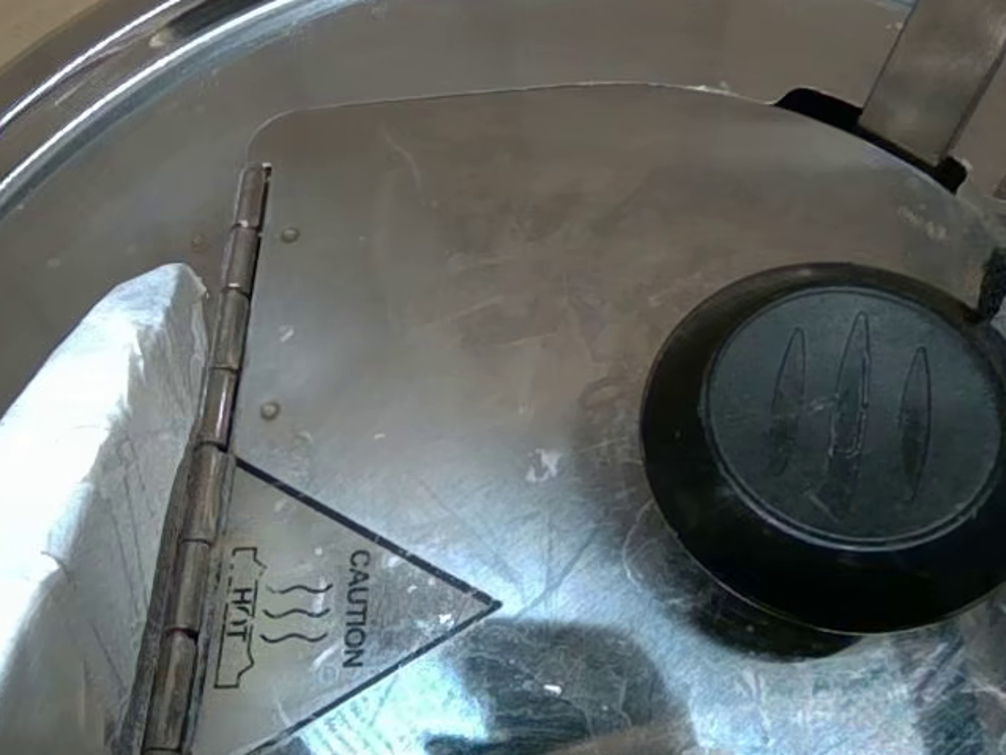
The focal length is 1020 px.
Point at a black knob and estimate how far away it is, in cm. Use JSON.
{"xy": [849, 437], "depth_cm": 10.6}
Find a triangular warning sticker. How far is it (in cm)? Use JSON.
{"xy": [338, 607], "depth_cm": 11.7}
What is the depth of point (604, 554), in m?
0.12
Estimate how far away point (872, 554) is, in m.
0.10
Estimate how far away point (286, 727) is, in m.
0.11
